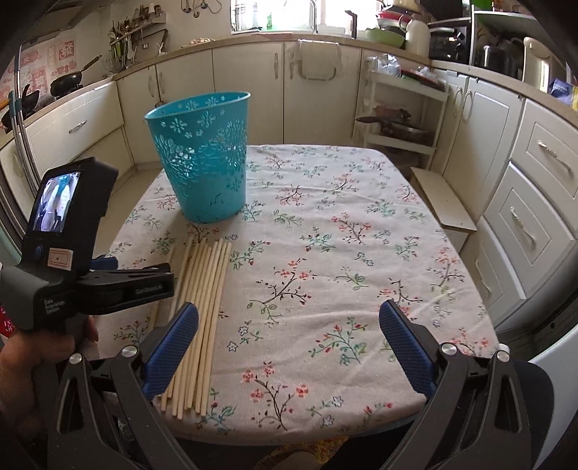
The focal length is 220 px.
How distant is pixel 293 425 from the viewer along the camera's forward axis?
0.412 ft

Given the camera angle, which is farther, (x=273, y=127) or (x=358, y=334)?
(x=273, y=127)

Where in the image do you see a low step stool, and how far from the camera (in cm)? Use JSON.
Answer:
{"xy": [441, 203], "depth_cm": 62.8}

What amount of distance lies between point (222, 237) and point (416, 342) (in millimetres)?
247

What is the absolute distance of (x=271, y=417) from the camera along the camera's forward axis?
13.0 cm

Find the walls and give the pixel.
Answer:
[198,25]

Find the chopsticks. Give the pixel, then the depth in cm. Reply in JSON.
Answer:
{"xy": [206, 300], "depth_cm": 20.5}

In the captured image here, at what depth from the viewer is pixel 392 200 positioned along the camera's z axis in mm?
328

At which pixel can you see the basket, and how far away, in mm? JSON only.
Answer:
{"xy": [204, 159], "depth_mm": 220}

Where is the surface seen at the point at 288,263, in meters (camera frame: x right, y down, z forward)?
(-0.001, 0.023, 0.245)

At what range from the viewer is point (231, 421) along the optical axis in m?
0.126

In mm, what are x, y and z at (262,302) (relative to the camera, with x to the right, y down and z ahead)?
(-26, 58, 209)

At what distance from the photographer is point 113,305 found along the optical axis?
9.9 centimetres

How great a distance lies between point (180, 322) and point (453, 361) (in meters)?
0.115

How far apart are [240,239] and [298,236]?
7.1cm

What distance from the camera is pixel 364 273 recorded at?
232mm

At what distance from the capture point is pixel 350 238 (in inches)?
10.66

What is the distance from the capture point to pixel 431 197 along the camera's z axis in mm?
643

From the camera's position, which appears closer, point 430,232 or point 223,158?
point 223,158

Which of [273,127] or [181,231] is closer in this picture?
[181,231]

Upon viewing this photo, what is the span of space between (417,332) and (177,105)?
1.165ft
